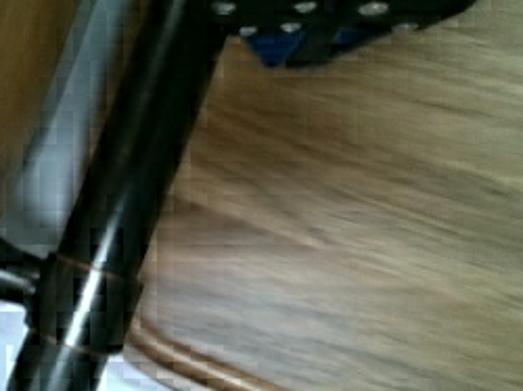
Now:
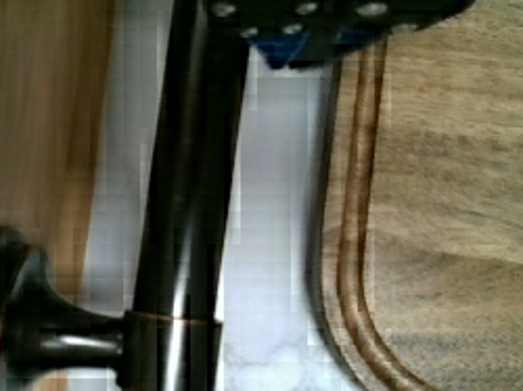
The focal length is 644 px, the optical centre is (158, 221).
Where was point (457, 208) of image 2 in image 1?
[215, 162]
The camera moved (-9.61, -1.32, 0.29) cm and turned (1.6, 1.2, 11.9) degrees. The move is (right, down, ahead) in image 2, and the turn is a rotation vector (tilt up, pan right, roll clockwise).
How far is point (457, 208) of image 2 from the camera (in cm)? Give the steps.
Same point in image 1: (215, 162)
Lens distortion: small
Without the rotation = (215, 162) rotated by (-1.6, -1.2, -11.9) degrees = (190, 171)
Shift in x = 190 - 457 = -267 px
Pixels from centre = 190 - 158 = 32 px
Depth = (focal length × move right - pixels from centre × move ahead) / shift = (644 × (-9.61) - 32 × 0.29) / (-267) = (-6188.84 - 9.28) / (-267) = -6198.12 / (-267) = 23.2 cm
